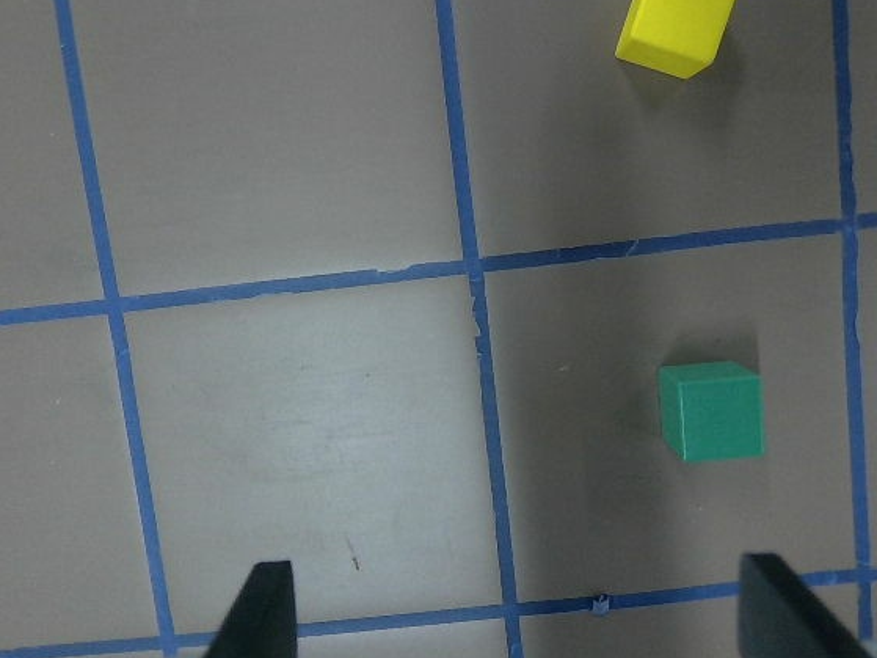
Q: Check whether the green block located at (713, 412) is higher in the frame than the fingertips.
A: Yes
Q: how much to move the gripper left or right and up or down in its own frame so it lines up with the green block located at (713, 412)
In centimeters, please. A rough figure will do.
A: Right: 14 cm, down: 3 cm
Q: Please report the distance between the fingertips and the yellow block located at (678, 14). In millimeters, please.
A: ~346 mm
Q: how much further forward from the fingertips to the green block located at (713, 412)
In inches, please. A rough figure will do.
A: ~10 in
